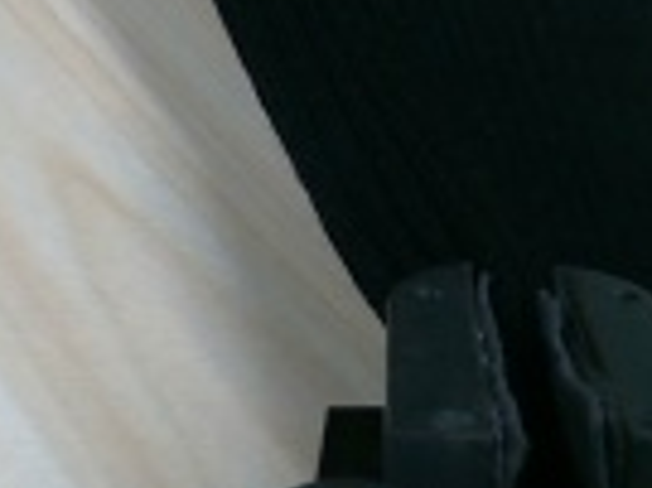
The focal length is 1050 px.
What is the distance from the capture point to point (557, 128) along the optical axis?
14.6 centimetres

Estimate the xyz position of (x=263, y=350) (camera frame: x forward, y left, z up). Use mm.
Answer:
(141, 8, -14)

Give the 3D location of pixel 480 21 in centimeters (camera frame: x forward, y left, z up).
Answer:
(15.5, -2.3, 3.3)

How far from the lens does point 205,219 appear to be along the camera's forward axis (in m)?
0.149

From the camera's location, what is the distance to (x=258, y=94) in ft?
0.500

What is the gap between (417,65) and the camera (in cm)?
15.0

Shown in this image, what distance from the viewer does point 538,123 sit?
14.6 cm

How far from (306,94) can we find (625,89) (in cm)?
4.6

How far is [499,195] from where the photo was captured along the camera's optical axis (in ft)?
0.452

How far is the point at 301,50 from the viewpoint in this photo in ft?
0.498

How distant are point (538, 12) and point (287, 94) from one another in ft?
0.135

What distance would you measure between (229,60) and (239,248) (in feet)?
0.097

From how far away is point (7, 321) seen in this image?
0.143 m

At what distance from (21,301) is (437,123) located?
0.061 meters

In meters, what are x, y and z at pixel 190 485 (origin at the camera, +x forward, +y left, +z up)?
(0.134, 0.017, -0.031)

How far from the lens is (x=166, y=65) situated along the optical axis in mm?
159
